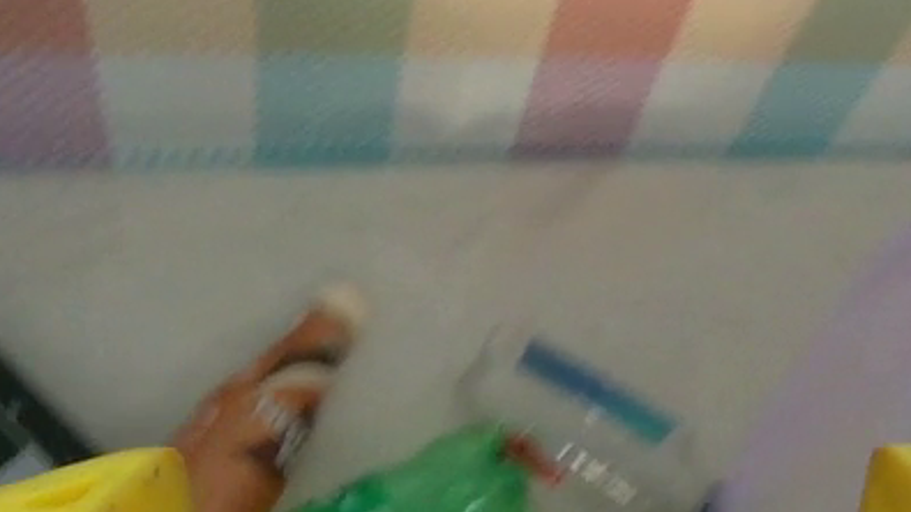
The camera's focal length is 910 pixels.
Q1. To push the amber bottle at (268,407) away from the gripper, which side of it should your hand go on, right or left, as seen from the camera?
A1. right

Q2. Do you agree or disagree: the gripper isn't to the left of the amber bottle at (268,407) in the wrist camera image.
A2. agree

